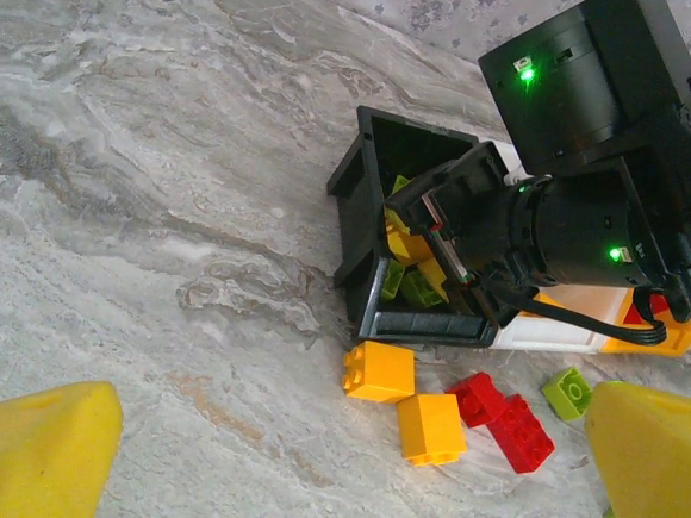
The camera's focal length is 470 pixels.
1. Shifting my gaze from the yellow-orange lego at (379, 375) to the green brick at (567, 392) in this shot, do my eyes move left or right?
right
2. To list the yellow-orange lego at (379, 375) ahead of the green brick at (567, 392) when naming things across the image from one edge to the other, which edge, left or right, do you begin at?
left
